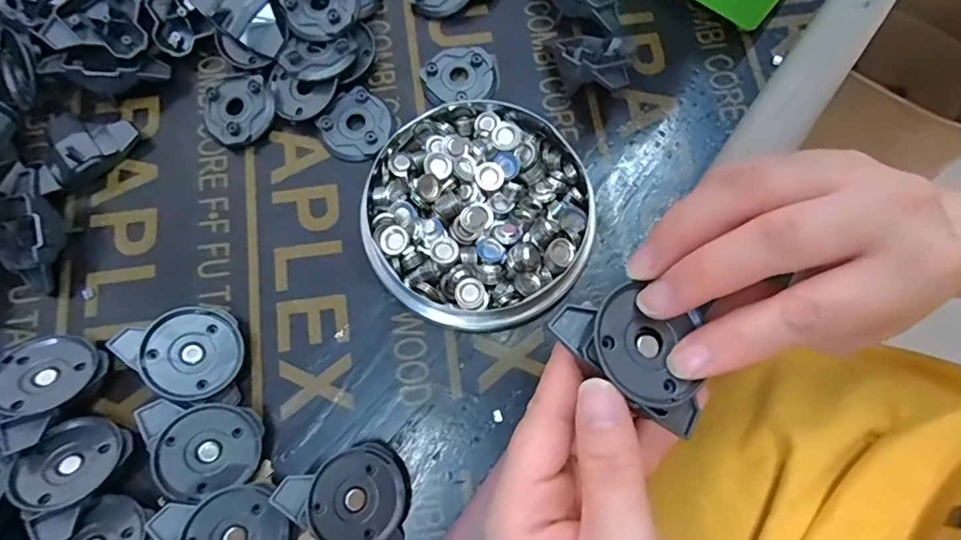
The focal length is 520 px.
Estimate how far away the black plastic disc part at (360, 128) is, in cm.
29.3
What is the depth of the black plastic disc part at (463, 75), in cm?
30.1
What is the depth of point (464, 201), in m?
0.260
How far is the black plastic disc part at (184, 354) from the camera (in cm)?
24.6
